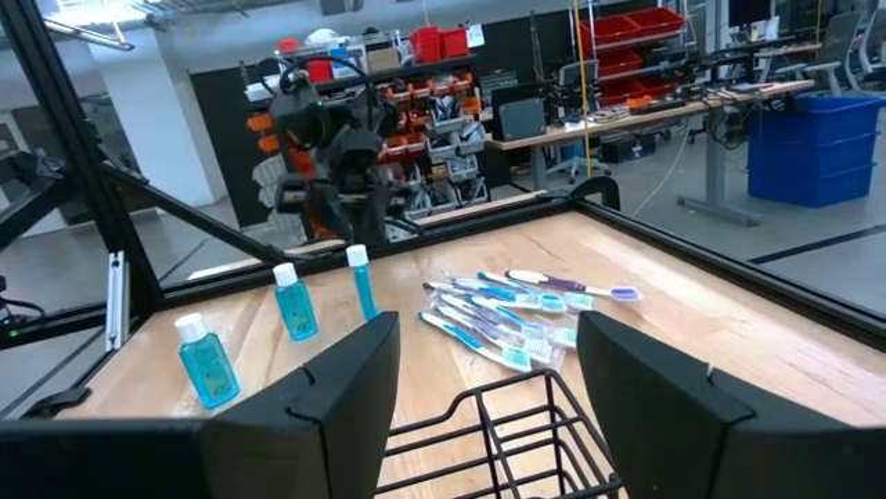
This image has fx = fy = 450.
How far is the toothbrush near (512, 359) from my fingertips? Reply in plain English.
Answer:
Measured from the fingertips, the toothbrush near (512, 359) is 30.4 centimeters away.
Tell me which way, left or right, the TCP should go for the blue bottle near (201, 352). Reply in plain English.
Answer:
Measured against the claw, the blue bottle near (201, 352) lies left.
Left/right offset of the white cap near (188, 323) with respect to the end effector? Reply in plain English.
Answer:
Measured left/right from the fingertips, the white cap near (188, 323) sits 24.8 centimeters to the left.
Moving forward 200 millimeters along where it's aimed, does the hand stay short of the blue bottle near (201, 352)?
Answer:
yes
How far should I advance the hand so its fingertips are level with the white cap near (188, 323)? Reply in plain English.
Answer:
The along-axis distance from the fingertips to the white cap near (188, 323) works out to 26.4 centimeters.
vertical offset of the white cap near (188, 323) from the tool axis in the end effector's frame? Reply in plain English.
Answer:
The gripper's vertical error to the white cap near (188, 323), expressed in its own frame, is 15.0 centimeters down.
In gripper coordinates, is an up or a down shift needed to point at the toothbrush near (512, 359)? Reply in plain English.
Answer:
To aim directly at the toothbrush near (512, 359), the end effector must shift, in its own frame, down.
